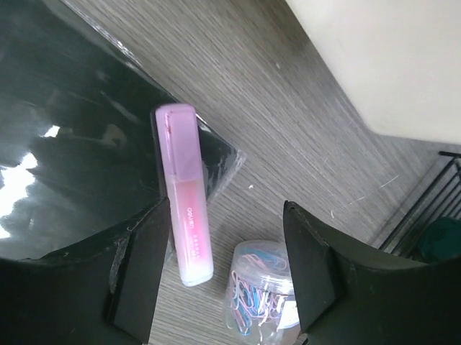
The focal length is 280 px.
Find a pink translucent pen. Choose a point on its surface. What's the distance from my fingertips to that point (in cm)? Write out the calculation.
Where the fingertips would meet: at (226, 206), depth: about 14.9 cm
Pink translucent pen: at (176, 118), depth: about 16.3 cm
Forward = object depth - fingertip depth = 16.3 - 14.9 = 1.4 cm
Right of the fingertips: about -2.9 cm
Down from the fingertips: about -4.9 cm
Straight-line distance = sqrt(forward^2 + right^2 + down^2) = sqrt(1.4^2 + (-2.9)^2 + (-4.9)^2) = 5.9 cm
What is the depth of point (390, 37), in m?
0.097
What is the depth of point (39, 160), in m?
0.148
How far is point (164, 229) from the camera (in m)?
0.134
